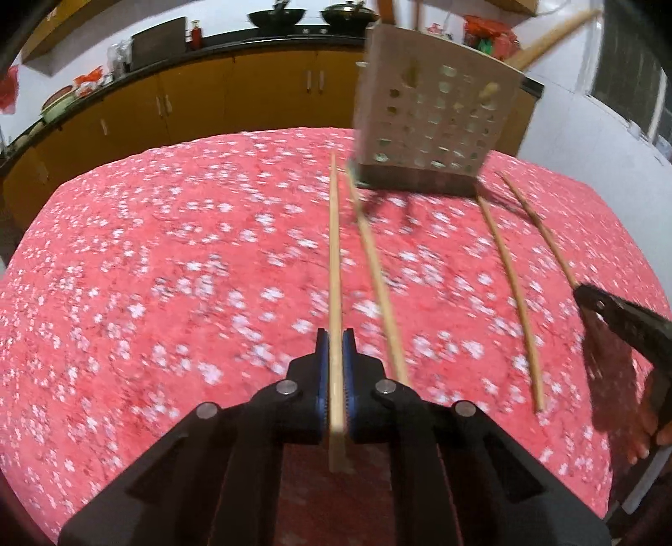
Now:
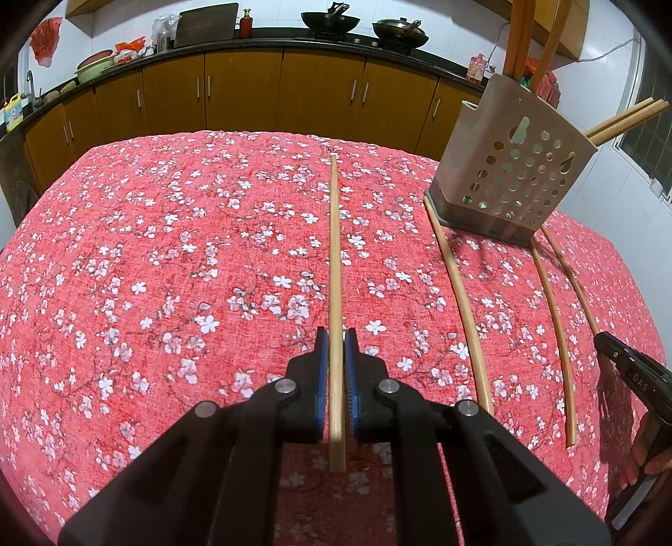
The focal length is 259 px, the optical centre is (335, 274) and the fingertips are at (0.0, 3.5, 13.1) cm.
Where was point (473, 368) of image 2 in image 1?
[384, 326]
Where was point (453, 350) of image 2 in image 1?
[358, 309]
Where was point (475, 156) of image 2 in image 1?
[372, 110]
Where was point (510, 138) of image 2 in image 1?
[404, 83]
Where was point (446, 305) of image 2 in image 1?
[353, 265]
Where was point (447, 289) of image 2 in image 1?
[357, 248]
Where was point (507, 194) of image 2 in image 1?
[426, 142]
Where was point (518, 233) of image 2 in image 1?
[454, 182]
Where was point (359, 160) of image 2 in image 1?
[283, 145]
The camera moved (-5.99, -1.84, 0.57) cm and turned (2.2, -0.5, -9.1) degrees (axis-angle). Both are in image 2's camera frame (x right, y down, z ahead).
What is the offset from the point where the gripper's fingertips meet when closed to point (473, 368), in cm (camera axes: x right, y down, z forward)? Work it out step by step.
Same point in image 1: (384, 326)
Lens distortion: too large to triangulate
Depth by eye ~ 13.0 cm
Right of the camera ~ 8.2 cm
Down from the camera ~ 5.6 cm
From the fingertips = (right, down, depth) - fingertips = (8.2, 5.6, 13.0) - (0.0, 3.5, 13.1) = (8.2, 2.1, -0.1) cm
Between the fingers? no
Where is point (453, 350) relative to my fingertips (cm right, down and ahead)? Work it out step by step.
Same point in image 1: (358, 309)
Lens distortion: too large to triangulate
Depth by eye ~ 13.8 cm
Right of the camera ~ 7.1 cm
Down from the camera ~ 4.6 cm
From the fingertips = (right, down, depth) - fingertips = (7.1, 4.6, 13.8) - (0.0, 3.5, 13.1) = (7.1, 1.1, 0.7) cm
Between the fingers? no
